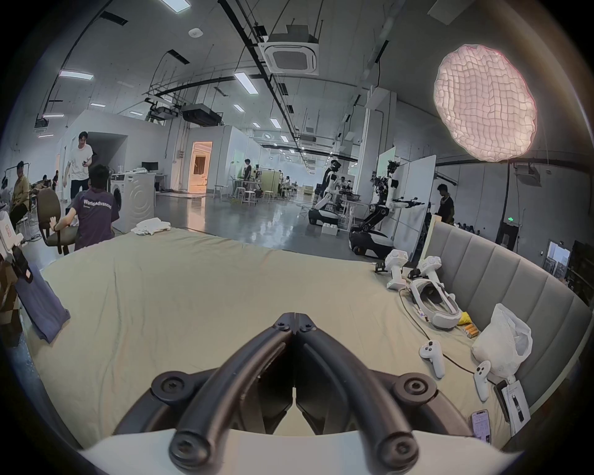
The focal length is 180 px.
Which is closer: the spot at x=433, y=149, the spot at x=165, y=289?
The spot at x=165, y=289, it seems.

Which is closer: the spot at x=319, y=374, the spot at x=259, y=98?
The spot at x=319, y=374, it seems.

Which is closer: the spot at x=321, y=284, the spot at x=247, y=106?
The spot at x=321, y=284, it seems.

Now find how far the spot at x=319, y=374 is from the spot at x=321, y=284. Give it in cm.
approx 66.6cm

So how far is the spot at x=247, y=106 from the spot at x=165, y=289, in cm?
The distance is about 764.6cm.

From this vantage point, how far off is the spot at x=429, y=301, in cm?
Estimated at 61.4cm.

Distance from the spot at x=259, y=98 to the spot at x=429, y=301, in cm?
Somewhere around 740.8cm.

